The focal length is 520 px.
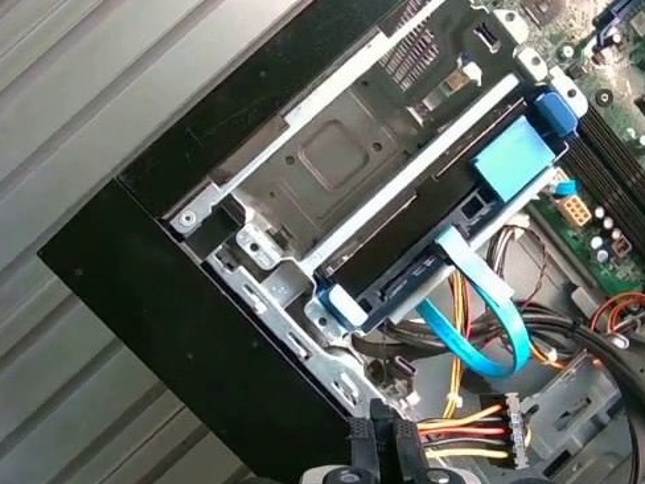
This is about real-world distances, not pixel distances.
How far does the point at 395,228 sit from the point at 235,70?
77 millimetres

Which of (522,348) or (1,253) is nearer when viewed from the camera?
(522,348)

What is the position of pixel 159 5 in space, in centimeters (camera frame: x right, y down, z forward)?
(-10.2, -14.8, 33.3)

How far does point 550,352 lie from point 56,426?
0.32 metres

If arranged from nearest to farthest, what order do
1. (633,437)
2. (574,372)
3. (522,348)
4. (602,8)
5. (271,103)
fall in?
(271,103)
(522,348)
(633,437)
(574,372)
(602,8)

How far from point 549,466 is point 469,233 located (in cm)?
23.3

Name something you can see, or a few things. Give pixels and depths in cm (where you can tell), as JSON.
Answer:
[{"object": "disk", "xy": [423, 246], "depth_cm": 19.2}, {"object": "blue flat cable", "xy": [512, 323]}, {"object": "metal drive cage", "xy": [328, 168], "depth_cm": 33.8}]

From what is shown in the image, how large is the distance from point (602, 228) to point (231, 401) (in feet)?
0.87

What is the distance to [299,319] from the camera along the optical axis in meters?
0.19

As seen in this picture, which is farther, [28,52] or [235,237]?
[28,52]

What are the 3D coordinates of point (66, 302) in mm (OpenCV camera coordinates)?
(-162, 38, 341)

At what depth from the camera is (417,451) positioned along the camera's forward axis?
0.415 ft

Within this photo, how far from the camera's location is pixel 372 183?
0.34 metres

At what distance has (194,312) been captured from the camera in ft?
0.56

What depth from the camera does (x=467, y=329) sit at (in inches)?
10.69

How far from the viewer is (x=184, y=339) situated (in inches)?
6.72

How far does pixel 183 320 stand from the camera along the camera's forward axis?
170 millimetres

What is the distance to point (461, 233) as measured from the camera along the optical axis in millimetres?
194
